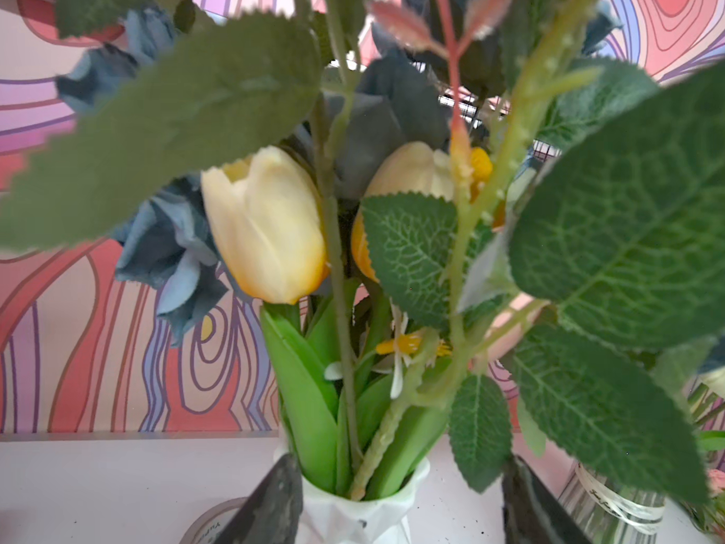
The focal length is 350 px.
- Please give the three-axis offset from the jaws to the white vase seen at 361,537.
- The fingertips need to go 1 inch left, 2 inches down and 1 inch forward.
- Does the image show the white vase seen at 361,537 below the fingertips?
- Yes.
